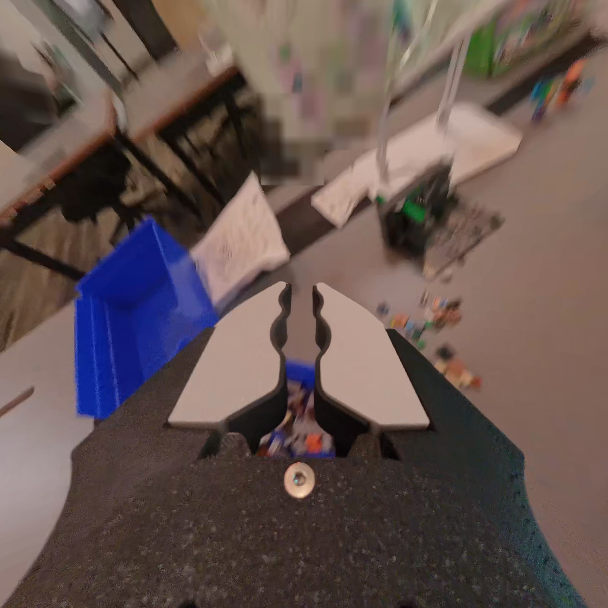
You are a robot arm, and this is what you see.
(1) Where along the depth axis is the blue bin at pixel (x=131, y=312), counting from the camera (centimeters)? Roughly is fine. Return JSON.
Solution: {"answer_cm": 57}
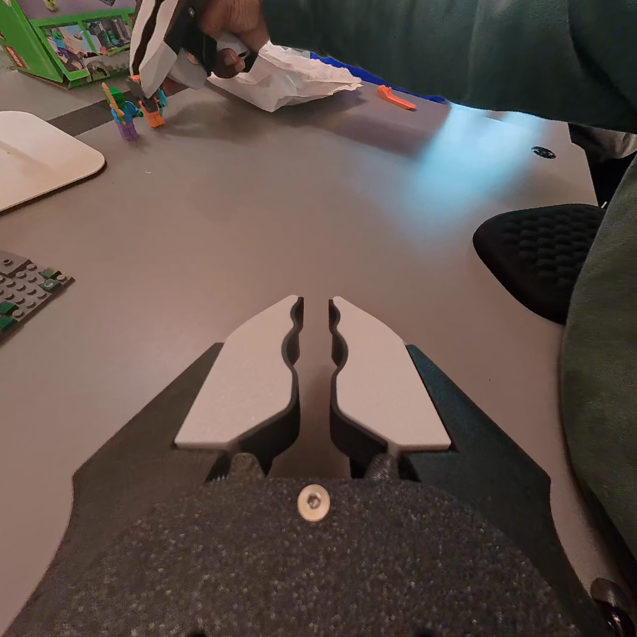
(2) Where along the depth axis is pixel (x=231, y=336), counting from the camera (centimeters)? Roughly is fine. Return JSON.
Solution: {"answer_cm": 10}
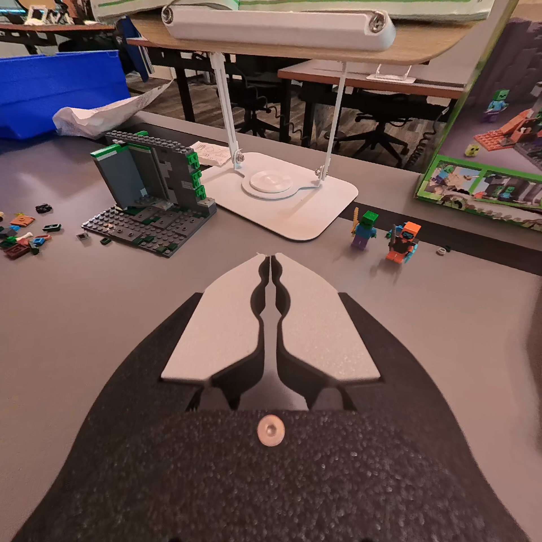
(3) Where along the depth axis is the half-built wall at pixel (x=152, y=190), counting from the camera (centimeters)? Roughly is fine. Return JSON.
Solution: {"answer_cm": 30}
